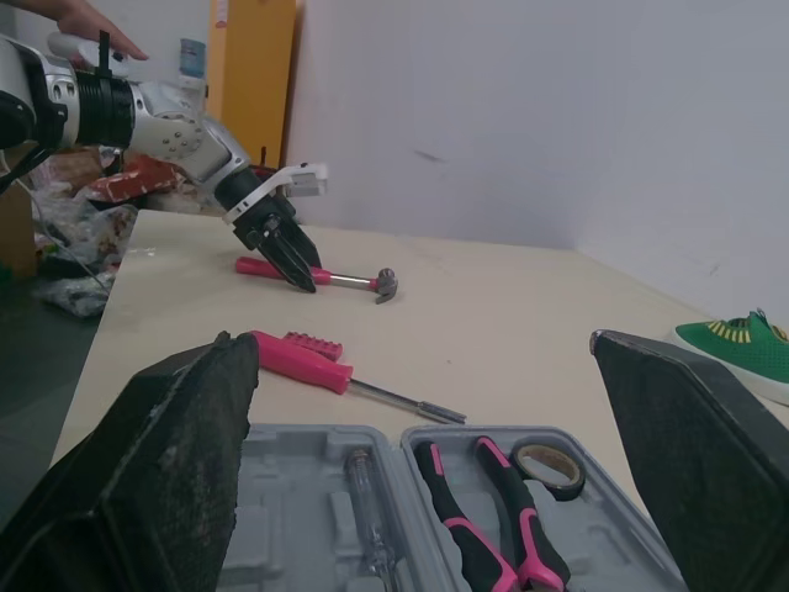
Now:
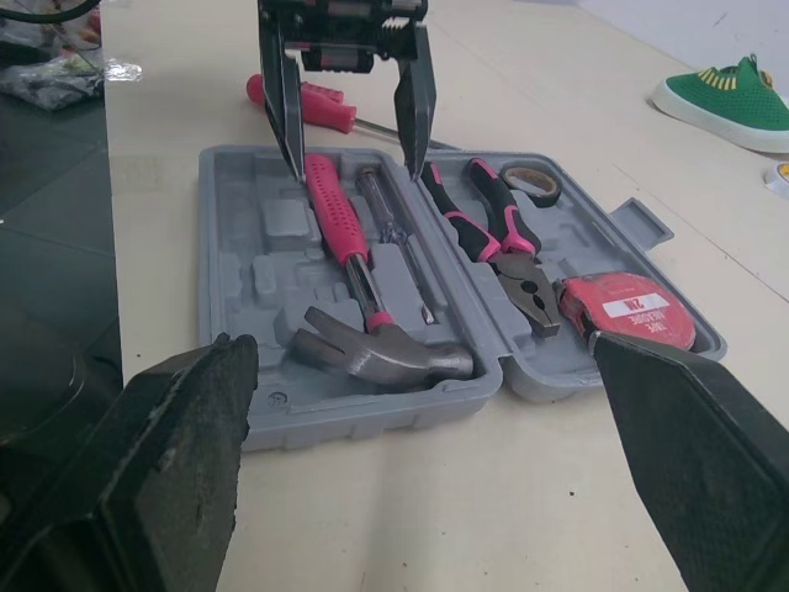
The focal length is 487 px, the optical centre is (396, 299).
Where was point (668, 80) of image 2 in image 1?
[678, 329]
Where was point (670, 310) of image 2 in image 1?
out of view
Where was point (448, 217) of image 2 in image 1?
[449, 527]
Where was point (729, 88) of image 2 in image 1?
[743, 341]
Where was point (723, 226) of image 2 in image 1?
out of view
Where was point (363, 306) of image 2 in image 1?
out of view
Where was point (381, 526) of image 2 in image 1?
out of view
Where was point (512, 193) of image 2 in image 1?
[527, 484]
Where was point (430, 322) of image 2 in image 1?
out of view
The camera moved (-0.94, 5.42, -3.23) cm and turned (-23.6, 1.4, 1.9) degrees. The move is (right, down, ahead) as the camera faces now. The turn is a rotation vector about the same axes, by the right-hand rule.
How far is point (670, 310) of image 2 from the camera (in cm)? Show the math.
In image 1: out of view, so can't triangulate
Depth by eye ≈ 24.5 cm
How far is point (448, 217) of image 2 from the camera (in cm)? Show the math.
In image 1: (449, 527)
Lens distortion: small
With the camera's turn undone = (449, 527) rotated by (23.6, -1.4, -1.9) degrees = (436, 310)
Parallax in y = 310 - 217 = 93 px
Pixels from centre = 310 - 299 = 11 px
Depth = (focal length × move down - pixels from centre × move ahead) / parallax = (487 × 5.42 - 11 × (-3.23)) / 93 = (2639.54 - (-35.53)) / 93 = 2675.07 / 93 = 28.8 cm
